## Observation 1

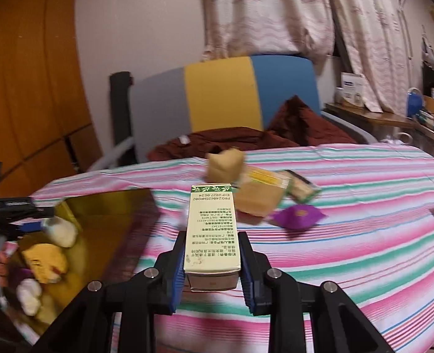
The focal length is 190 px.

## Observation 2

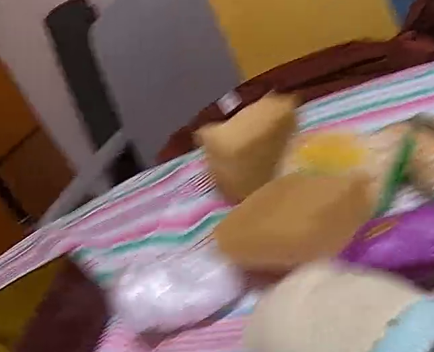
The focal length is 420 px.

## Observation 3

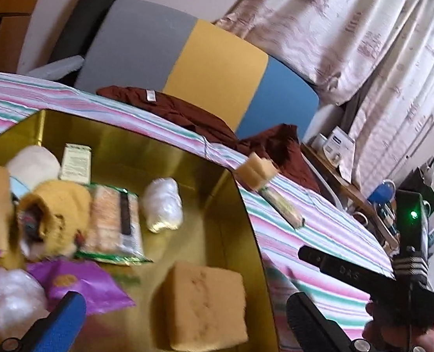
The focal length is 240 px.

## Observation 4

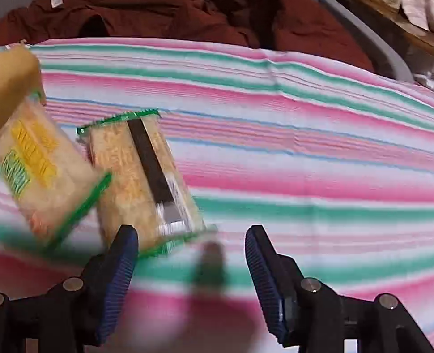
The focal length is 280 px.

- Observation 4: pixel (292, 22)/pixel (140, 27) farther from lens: pixel (140, 27)
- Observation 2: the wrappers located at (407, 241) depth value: 14.5 centimetres
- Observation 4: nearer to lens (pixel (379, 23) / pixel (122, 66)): pixel (122, 66)
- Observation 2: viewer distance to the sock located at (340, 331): 11.5 centimetres
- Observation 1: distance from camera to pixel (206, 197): 13.3 centimetres
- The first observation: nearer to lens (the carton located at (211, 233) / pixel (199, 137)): the carton located at (211, 233)
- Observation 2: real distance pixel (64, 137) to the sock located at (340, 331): 163.8 centimetres
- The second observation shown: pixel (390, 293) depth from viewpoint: 11.6 centimetres
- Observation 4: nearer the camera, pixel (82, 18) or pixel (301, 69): pixel (301, 69)
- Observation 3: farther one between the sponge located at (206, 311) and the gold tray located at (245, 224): the gold tray
